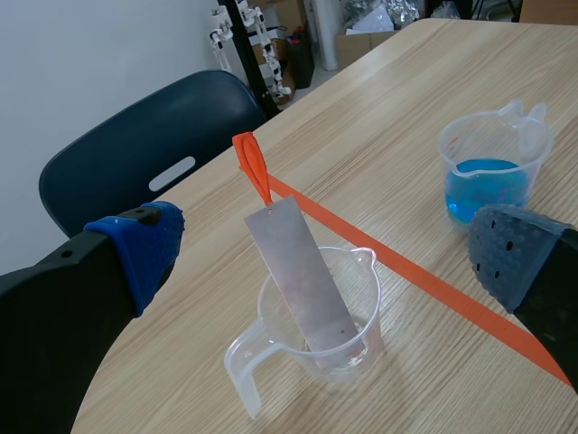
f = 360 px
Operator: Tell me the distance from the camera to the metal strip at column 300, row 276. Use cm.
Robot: 29.2cm
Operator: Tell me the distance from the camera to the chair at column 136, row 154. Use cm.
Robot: 68.3cm
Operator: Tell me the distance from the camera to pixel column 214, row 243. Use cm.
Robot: 46.1cm
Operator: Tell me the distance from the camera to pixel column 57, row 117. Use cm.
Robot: 112.9cm
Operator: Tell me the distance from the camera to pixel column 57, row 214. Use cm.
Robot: 60.7cm
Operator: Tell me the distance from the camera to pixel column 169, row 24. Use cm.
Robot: 149.3cm
